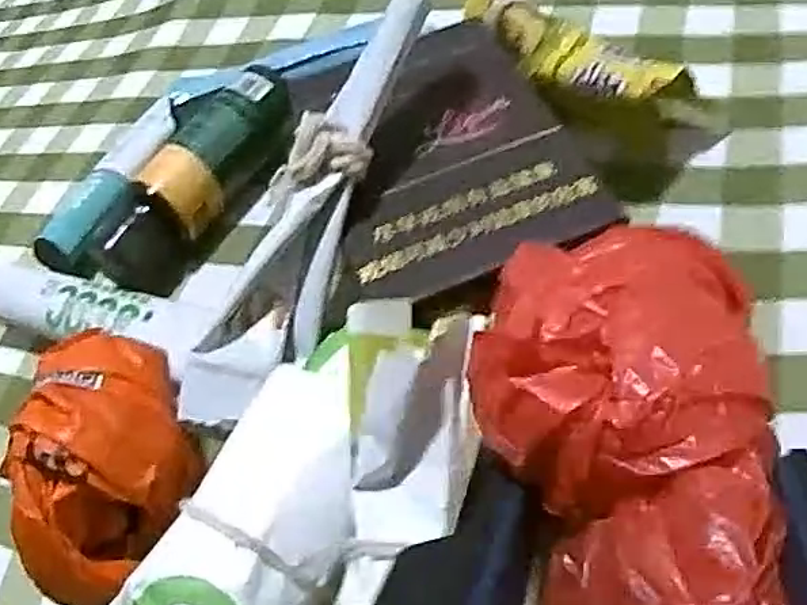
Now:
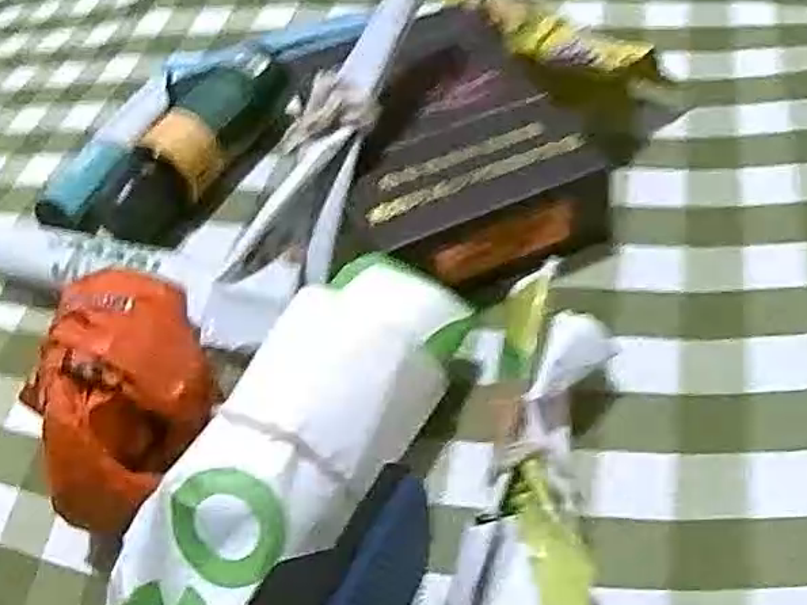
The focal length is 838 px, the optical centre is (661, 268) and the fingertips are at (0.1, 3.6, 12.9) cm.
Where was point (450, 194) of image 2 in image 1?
[448, 249]
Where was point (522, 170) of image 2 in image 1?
[527, 221]
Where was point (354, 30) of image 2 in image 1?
[361, 49]
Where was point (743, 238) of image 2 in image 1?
[782, 289]
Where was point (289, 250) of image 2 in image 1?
[275, 312]
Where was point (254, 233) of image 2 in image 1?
[234, 297]
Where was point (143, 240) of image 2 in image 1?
[137, 287]
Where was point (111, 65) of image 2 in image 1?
[126, 79]
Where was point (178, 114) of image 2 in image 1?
[176, 147]
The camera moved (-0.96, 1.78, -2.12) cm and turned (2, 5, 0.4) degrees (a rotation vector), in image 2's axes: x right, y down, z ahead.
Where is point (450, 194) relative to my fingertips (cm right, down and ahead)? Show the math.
Match in image 1: (448, 249)
Lens distortion: small
Without the rotation = (448, 249) rotated by (-2, -5, -0.4) degrees = (368, 280)
Disparity in y = 280 - 194 = 86 px
Pixels from centre = 280 - 268 = 12 px
Depth = (focal length × move down - pixels from centre × move ahead) / disparity = (838 × 1.78 - 12 × (-2.12)) / 86 = (1491.64 - (-25.44)) / 86 = 1517.08 / 86 = 17.6 cm
Right of the camera = (x - centre x) × depth / focal length = (450 - 661) × 17.6 / 838 = -4.4 cm
Down from the camera = (y - centre y) × depth / focal length = (194 - 268) × 17.6 / 838 = -1.6 cm
From the fingertips = (right, down, depth) - fingertips = (-4.4, -1.6, 17.6) - (0.1, 3.6, 12.9) = (-4.5, -5.2, 4.7) cm
Between the fingers? no
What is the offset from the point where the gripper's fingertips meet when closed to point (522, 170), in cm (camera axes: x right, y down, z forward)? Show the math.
Match in image 1: (527, 221)
Lens distortion: small
Without the rotation = (527, 221) rotated by (-2, -5, -0.4) degrees = (451, 251)
Disparity in y = 251 - 170 = 81 px
Pixels from centre = 251 - 268 = -17 px
Depth = (focal length × move down - pixels from centre × move ahead) / disparity = (838 × 1.78 - (-17) × (-2.12)) / 81 = (1491.64 - 36.04) / 81 = 1455.6 / 81 = 18.0 cm
Right of the camera = (x - centre x) × depth / focal length = (522 - 661) × 18.0 / 838 = -3.0 cm
Down from the camera = (y - centre y) × depth / focal length = (170 - 268) × 18.0 / 838 = -2.1 cm
From the fingertips = (right, down, depth) - fingertips = (-3.0, -2.1, 18.0) - (0.1, 3.6, 12.9) = (-3.1, -5.7, 5.1) cm
Between the fingers? no
